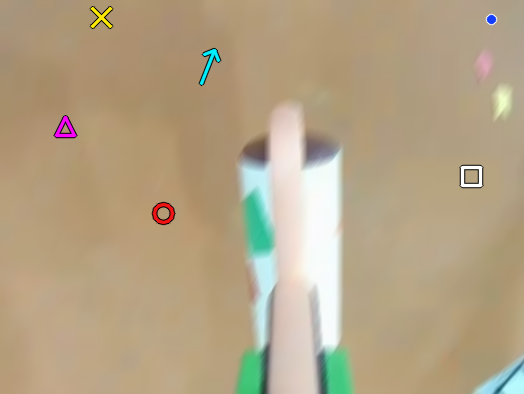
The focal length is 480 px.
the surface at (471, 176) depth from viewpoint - 43.6 centimeters
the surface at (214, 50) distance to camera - 30.3 centimeters
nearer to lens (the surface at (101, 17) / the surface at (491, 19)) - the surface at (101, 17)
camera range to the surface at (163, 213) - 30.7 centimeters
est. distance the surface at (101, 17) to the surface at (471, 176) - 35.3 centimeters
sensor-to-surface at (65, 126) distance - 27.0 centimeters
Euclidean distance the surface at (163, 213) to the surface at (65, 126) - 8.4 centimeters
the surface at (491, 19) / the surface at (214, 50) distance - 28.8 centimeters
